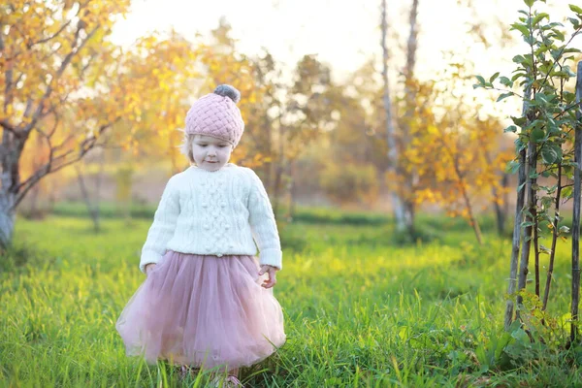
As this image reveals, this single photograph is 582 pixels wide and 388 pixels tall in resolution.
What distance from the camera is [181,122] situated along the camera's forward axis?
21.3 ft

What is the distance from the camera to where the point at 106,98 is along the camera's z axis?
21.1ft

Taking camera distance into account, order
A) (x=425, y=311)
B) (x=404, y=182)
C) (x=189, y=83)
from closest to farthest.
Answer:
(x=425, y=311), (x=189, y=83), (x=404, y=182)

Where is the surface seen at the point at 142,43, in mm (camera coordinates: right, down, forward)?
(-1591, -1612, 6156)

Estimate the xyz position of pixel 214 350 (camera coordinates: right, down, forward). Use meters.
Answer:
(-0.38, 0.78, 2.85)

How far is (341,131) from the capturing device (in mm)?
18906

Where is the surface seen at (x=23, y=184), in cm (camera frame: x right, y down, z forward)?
(-319, -11, 688)

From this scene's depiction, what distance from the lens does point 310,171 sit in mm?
22812

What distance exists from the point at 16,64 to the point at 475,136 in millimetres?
5382

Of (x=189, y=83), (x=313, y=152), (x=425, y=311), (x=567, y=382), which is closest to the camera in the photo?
(x=567, y=382)

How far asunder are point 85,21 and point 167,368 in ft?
14.1

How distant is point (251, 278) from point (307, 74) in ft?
20.6

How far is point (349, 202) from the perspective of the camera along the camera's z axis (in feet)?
66.9

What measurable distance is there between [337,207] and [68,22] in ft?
50.7

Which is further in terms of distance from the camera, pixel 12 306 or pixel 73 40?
pixel 73 40

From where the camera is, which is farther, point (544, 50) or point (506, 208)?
point (506, 208)

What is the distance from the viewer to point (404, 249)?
846cm

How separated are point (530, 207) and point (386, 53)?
7.66m

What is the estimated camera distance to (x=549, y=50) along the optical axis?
288 centimetres

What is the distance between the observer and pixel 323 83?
925 centimetres

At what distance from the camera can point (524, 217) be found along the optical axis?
302cm

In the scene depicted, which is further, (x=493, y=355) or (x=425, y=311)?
(x=425, y=311)

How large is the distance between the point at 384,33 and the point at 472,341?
7.94 m
